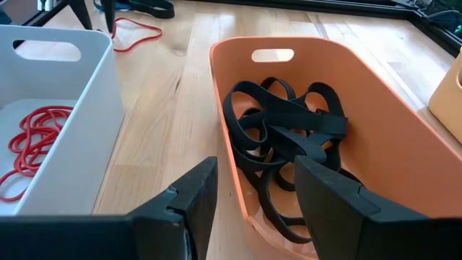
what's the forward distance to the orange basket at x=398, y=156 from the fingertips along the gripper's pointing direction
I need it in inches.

Approximately 3.0 inches

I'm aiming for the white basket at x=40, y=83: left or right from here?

Left

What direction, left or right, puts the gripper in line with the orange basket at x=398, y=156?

Right

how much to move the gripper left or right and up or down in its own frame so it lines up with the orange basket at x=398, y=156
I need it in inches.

5.0 inches to the right / 1.3 inches down

